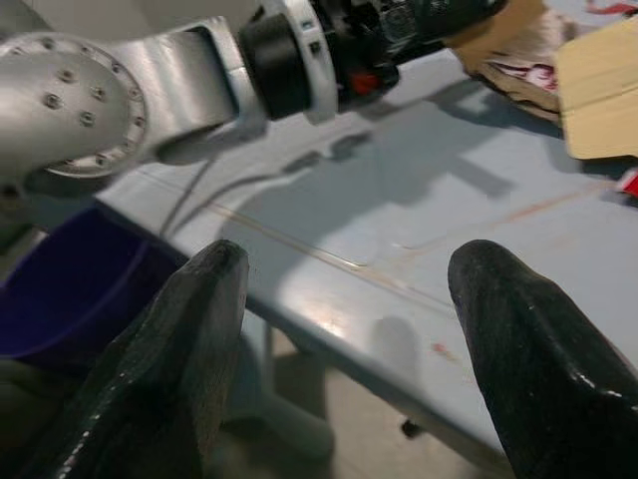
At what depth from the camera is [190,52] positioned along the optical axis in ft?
0.59

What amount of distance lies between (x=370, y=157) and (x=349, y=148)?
0.02 m

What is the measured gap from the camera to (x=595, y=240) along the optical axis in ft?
0.49

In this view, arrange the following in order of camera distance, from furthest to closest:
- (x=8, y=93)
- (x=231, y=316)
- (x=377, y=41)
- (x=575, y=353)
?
(x=377, y=41) → (x=8, y=93) → (x=231, y=316) → (x=575, y=353)

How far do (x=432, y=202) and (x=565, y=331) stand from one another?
5.21 inches

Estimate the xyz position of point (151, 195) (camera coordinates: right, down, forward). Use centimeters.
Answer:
(-12.1, -2.9, 29.0)

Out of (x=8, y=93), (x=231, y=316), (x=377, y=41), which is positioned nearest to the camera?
(x=231, y=316)

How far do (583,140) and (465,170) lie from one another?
0.161 ft

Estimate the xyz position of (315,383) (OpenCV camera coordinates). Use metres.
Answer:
(-0.009, 0.353, 0.955)

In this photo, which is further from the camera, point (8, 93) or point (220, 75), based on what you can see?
point (220, 75)

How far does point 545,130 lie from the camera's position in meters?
0.19

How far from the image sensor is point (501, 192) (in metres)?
0.18

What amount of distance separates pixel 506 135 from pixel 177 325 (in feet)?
0.62

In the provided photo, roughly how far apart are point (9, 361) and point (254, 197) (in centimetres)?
52.3

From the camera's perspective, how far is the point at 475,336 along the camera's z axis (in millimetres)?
89

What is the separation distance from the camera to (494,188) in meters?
0.18

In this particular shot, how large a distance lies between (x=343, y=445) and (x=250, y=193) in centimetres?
78.5

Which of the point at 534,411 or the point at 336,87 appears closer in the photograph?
the point at 534,411

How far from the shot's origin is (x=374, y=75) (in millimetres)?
193

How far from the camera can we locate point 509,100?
19.5 cm

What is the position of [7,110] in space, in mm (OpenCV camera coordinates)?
(-109, -44, 141)

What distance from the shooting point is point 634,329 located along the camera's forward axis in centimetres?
12.4

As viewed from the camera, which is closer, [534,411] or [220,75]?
[534,411]
